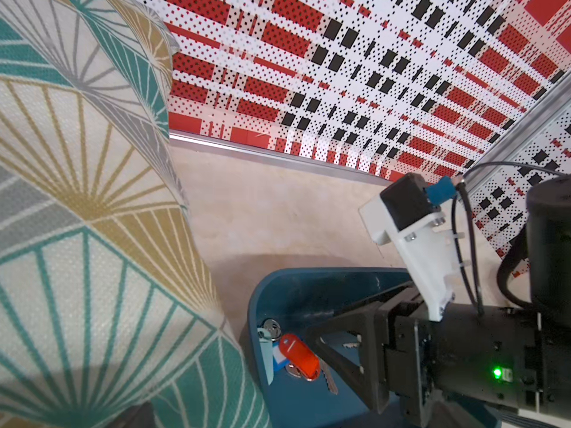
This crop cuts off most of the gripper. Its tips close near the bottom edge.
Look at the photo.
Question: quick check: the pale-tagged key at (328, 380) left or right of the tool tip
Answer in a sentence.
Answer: The pale-tagged key at (328, 380) is positioned to the gripper's right.

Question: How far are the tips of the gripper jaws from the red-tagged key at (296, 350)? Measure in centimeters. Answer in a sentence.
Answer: The Euclidean distance from the gripper fingertips to the red-tagged key at (296, 350) is 19.1 centimeters.

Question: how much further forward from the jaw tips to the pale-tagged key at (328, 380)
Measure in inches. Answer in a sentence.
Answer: Ignoring sideways offset, the pale-tagged key at (328, 380) is ahead of the fingertips along the approach axis by 5.6 inches.

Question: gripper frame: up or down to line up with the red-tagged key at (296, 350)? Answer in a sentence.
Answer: In the gripper's frame, the vertical direction toward the red-tagged key at (296, 350) is down.

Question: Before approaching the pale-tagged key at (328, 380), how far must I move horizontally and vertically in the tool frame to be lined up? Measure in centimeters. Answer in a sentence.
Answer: To center the pale-tagged key at (328, 380) on the tool axis, the gripper moves 3.7 centimeters right and 14.8 centimeters down.

